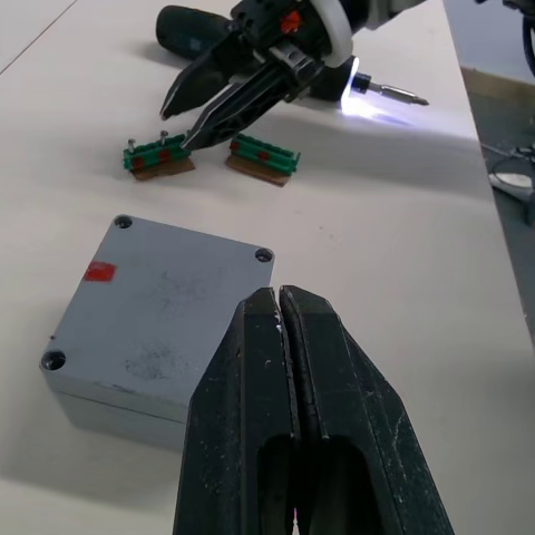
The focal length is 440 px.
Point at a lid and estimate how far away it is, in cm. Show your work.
Pixel: (171, 299)
Opposite edges: (111, 405), (200, 233)
Size in the image = √((200 − 111)² + (405 − 233)²) = 194 px
Real size ≈ 7.7 cm
Distance from the camera = focal length × real size / size in the image = 440 × 7.7 / 194 = 17.5 cm
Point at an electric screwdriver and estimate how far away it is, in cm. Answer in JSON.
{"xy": [195, 23], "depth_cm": 35.9}
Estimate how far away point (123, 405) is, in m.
0.154
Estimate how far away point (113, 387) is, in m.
0.143
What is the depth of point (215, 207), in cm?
28.1
